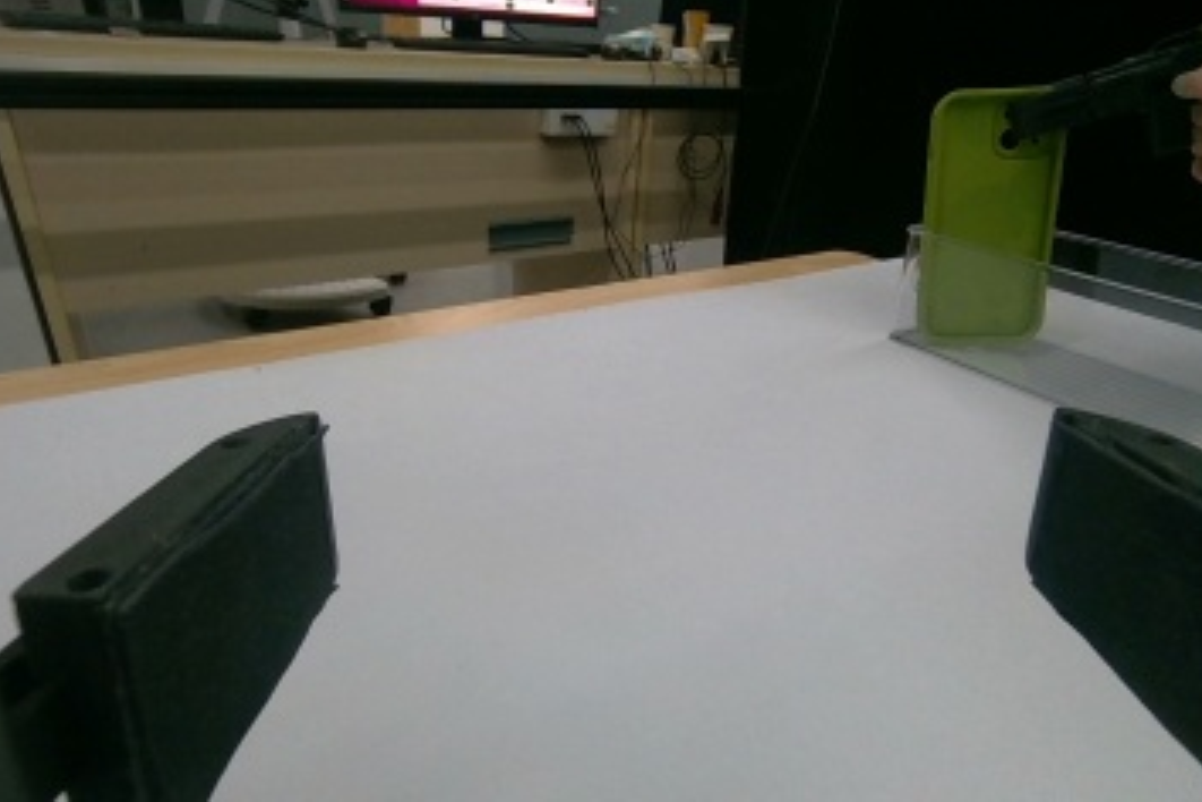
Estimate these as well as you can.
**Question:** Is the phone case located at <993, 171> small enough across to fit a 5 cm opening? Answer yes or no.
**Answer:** No

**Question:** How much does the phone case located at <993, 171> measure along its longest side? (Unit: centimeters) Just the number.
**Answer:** 15.0

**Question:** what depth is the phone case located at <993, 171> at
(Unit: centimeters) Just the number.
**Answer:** 45.2

